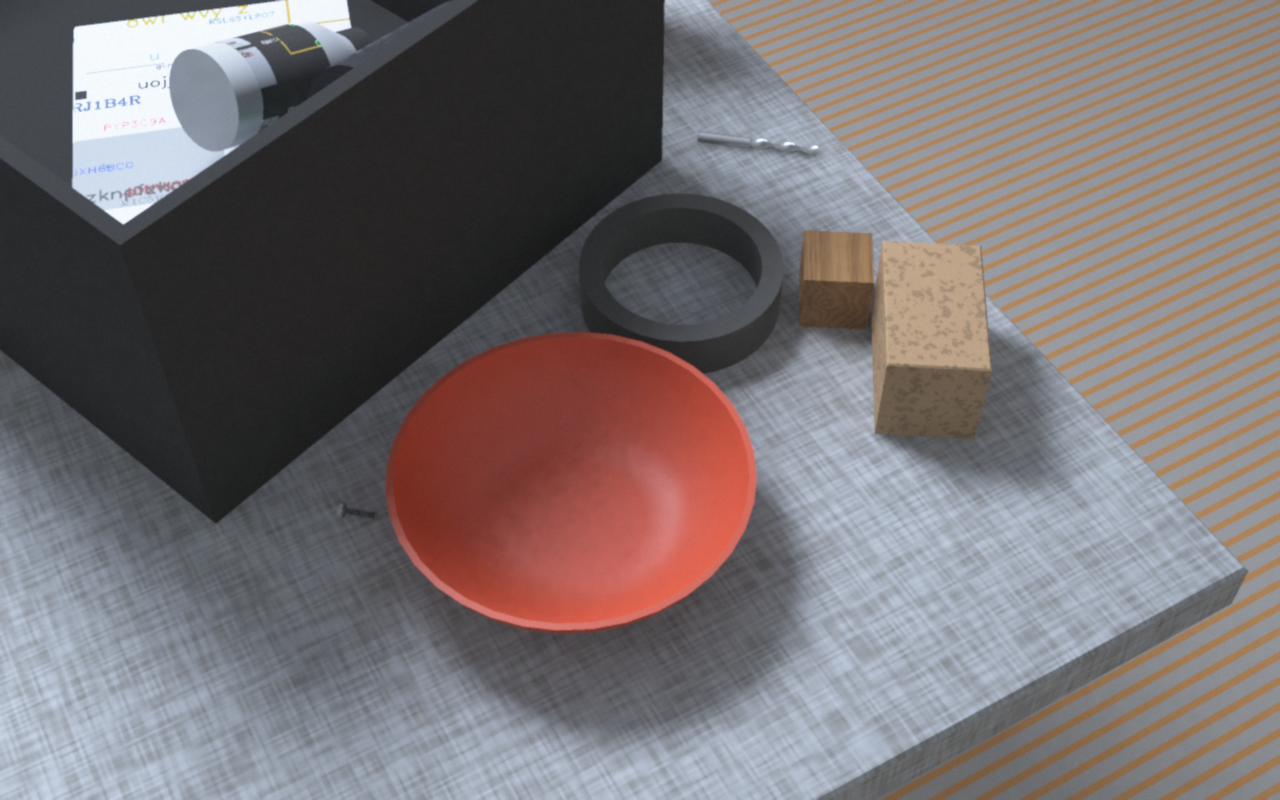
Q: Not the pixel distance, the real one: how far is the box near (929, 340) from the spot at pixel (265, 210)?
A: roughly 28.4 centimeters
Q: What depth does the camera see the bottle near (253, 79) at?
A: roughly 76.5 centimeters
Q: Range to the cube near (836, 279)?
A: roughly 75.7 centimeters
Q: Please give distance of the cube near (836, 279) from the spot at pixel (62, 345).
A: roughly 34.1 centimeters
